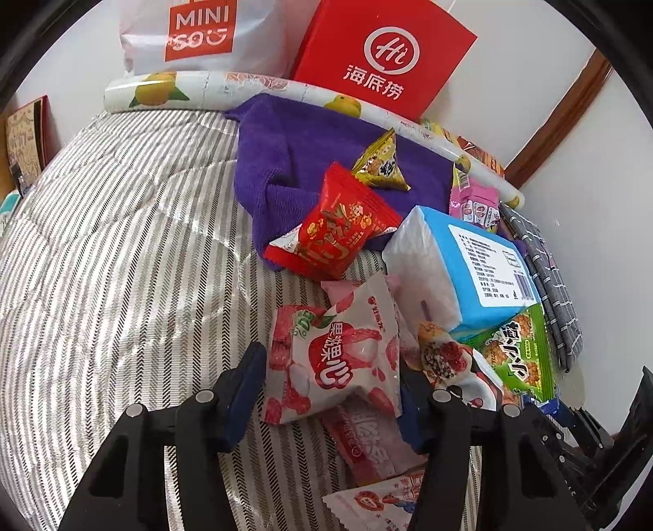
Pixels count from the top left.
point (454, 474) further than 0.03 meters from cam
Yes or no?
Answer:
Yes
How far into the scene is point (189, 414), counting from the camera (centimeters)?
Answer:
Around 6.3 centimeters
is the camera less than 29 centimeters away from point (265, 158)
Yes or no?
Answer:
Yes
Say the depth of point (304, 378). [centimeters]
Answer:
Around 10.8 centimeters
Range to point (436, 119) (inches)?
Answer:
Around 17.6 inches
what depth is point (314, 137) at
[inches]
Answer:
Around 10.6 inches
